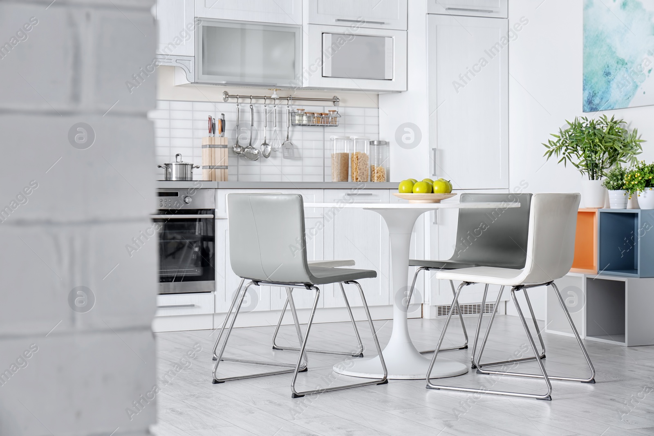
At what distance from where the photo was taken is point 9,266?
1.28 ft

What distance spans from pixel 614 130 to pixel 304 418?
2.61 meters

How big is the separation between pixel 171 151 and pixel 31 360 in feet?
14.8

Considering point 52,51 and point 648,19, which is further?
point 648,19

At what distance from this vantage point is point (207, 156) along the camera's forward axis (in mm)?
4680

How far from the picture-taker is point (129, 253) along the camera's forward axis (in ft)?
1.33

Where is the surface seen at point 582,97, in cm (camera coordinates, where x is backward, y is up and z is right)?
(-443, 75, 160)

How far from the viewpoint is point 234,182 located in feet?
14.2

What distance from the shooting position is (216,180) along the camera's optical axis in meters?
4.74

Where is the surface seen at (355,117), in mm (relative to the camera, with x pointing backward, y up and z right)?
(-5289, 754, 215)

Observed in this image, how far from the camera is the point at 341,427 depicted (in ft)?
7.64

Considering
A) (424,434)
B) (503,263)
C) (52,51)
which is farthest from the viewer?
(503,263)

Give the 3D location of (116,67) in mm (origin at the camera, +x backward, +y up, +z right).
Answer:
(-419, 89, -125)

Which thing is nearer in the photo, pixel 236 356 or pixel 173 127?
pixel 236 356

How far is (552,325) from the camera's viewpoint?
4312mm

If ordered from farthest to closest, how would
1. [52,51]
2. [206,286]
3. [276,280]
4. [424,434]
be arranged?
[206,286], [276,280], [424,434], [52,51]

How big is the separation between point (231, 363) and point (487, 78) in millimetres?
2764

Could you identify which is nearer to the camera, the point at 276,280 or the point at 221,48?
the point at 276,280

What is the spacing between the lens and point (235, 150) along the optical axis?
16.1 ft

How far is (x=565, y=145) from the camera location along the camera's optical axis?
13.7 feet

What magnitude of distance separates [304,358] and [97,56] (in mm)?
3076

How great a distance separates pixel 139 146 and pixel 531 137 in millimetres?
4664

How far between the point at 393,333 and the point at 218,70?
7.21 feet
